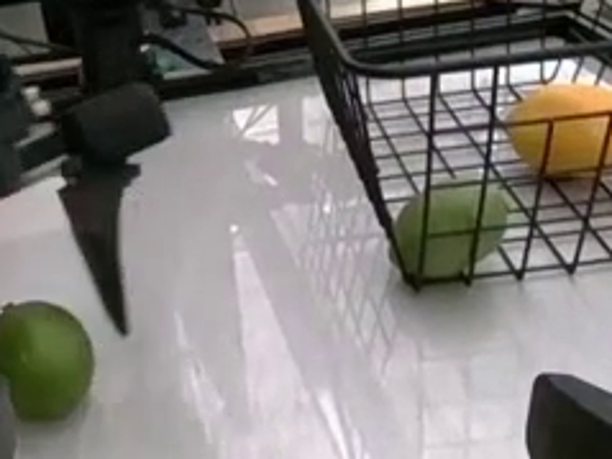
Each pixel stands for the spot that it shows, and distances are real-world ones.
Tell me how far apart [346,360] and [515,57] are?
14.7 cm

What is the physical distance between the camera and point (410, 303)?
41.5cm

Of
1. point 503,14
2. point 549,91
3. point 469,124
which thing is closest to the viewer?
point 549,91

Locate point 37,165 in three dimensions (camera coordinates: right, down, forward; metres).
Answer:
(-0.109, -0.026, 0.329)

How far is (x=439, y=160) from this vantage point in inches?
21.61

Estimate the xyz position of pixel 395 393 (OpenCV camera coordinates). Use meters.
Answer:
(0.037, 0.070, 0.358)

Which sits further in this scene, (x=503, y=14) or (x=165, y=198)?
(x=503, y=14)

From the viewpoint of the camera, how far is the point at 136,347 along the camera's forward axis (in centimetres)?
39.5

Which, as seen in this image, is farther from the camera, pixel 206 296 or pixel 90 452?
pixel 206 296

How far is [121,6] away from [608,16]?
0.370 metres

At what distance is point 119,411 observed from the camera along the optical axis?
354 mm

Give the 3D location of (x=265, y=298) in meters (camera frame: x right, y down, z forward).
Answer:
(-0.022, 0.036, 0.425)

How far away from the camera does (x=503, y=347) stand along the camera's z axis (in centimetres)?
38.4

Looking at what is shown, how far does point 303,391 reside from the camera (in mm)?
362

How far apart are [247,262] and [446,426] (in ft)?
0.518

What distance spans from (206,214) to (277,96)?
0.189 metres

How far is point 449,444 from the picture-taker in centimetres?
33.1

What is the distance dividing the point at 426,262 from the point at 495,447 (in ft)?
0.374

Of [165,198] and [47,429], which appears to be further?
[165,198]

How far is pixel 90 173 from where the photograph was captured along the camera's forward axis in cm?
34.5

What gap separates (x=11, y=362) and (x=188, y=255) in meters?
0.149

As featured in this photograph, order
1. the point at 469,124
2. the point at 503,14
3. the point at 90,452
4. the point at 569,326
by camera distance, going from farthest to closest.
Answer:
the point at 503,14
the point at 469,124
the point at 569,326
the point at 90,452

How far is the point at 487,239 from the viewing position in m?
0.416
